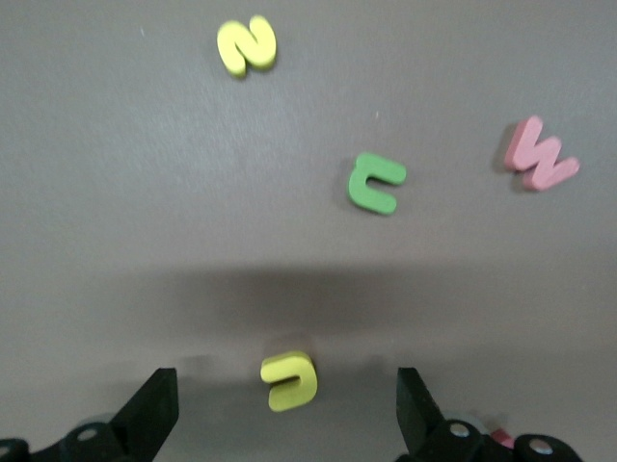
Q1. To grab the yellow letter at (x=238, y=43), do I steer left or right?
A1. left

Q2. What forward advance puts the fingertips level with the yellow letter at (x=238, y=43)?
A2. 0.007 meters

Q3. What's the vertical misalignment between the gripper heading and the yellow letter at (x=238, y=43), seen in the wrist cam?
A3. 0.144 meters up

